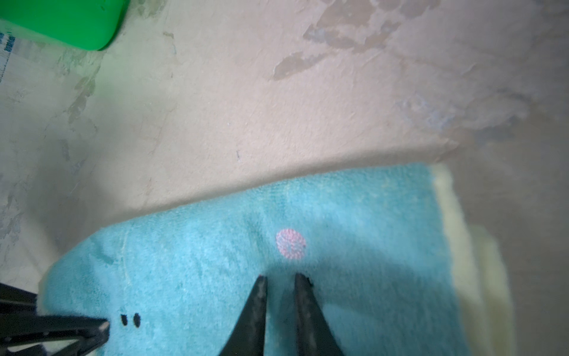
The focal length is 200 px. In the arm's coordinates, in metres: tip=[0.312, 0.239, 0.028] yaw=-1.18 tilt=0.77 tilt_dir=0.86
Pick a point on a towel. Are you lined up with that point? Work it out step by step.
Towel: at (368, 229)
Where the gripper would land if it went straight down: (279, 289)
Offset right in the picture ≈ 0.041 m
Offset up in the picture ≈ 0.026 m
Picture right, in the arm's axes = (cos(yaw), sin(yaw)) = (cos(-1.18), sin(-1.18)) = (0.381, -0.925)
Picture up, in the arm's axes = (-sin(yaw), cos(yaw)) = (0.925, 0.381)
Move = offset right × picture right + offset up × picture up = 0.041 × (0.381, -0.925) + 0.026 × (0.925, 0.381) = (0.040, -0.028) m
Target = tip + move = (0.312, 0.239) + (0.040, -0.028) = (0.352, 0.211) m
Distance to move = √(0.040² + (-0.028)²) = 0.049 m
Lined up (within 0.02 m)? 0.049 ≥ 0.02, so no
